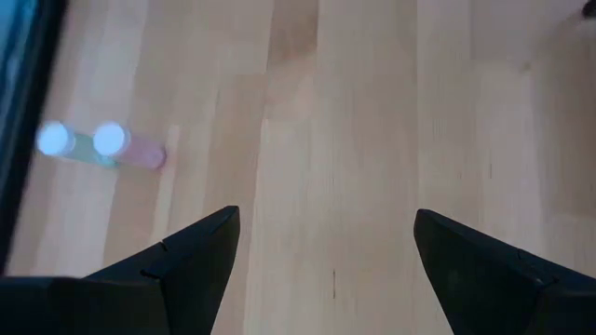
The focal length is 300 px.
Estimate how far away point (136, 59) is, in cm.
31.8
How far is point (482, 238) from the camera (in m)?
0.08
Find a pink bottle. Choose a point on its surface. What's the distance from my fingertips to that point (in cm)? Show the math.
Where the fingertips would meet: at (328, 223), depth ~ 11.0 cm
Pink bottle: at (133, 150), depth ~ 24.6 cm
Forward = object depth - fingertip depth = 24.6 - 11.0 = 13.6 cm
Right of the fingertips ~ -14.7 cm
Down from the fingertips ~ -3.6 cm
Straight-line distance = sqrt(forward**2 + right**2 + down**2) = sqrt(13.6**2 + (-14.7)**2 + (-3.6)**2) = 20.3 cm
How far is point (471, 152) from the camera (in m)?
0.25
